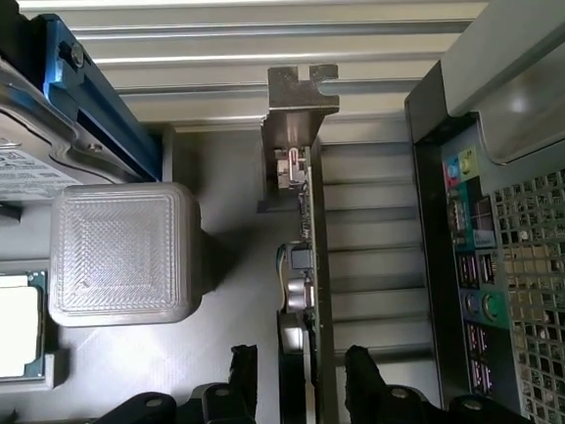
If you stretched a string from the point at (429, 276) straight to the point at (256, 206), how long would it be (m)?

0.102 metres

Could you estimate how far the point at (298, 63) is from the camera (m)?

0.241 metres

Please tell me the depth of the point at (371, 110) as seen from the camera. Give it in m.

0.238 metres

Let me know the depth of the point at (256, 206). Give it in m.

0.220 metres

